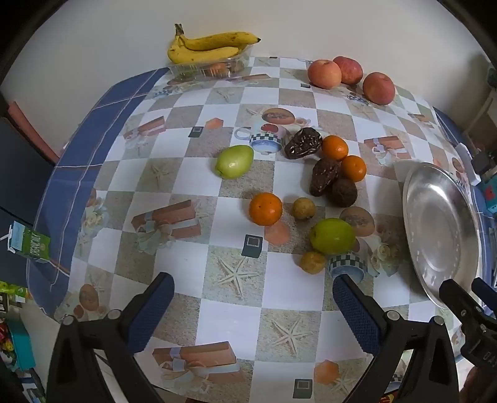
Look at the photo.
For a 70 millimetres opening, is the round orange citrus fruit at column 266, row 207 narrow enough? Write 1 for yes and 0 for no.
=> 1
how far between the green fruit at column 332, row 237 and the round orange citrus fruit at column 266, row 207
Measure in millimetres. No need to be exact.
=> 73 millimetres
